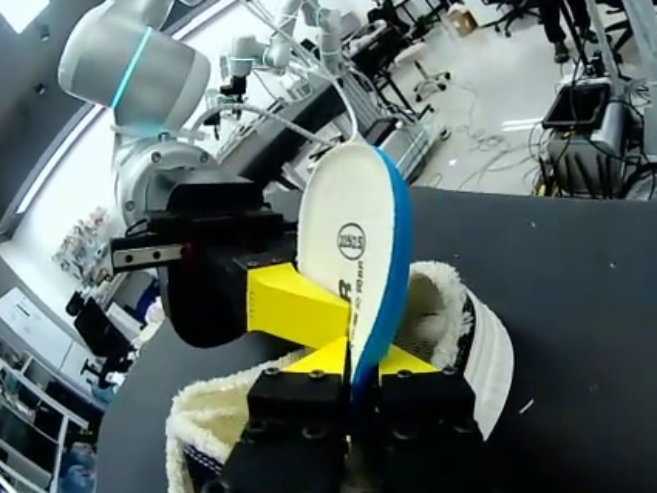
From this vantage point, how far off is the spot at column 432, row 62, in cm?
Depth: 305.8 centimeters.
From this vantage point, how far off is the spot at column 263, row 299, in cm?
Depth: 11.8 centimeters.
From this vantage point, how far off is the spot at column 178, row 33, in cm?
Depth: 367.5 centimeters.
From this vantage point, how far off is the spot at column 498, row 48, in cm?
Depth: 227.3 centimeters.
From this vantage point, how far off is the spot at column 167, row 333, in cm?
Depth: 53.2 centimeters.
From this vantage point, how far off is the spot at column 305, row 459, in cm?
Depth: 6.1 centimeters.
